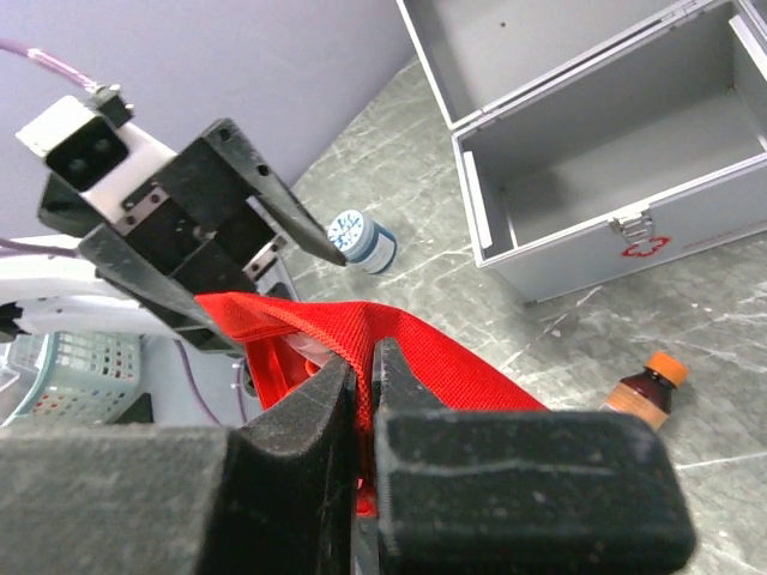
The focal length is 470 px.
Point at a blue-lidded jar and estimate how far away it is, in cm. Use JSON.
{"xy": [363, 240], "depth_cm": 58.8}
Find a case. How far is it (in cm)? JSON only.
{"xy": [605, 120], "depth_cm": 47.6}
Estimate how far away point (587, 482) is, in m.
0.03
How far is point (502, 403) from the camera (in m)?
0.16
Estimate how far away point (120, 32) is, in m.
0.59
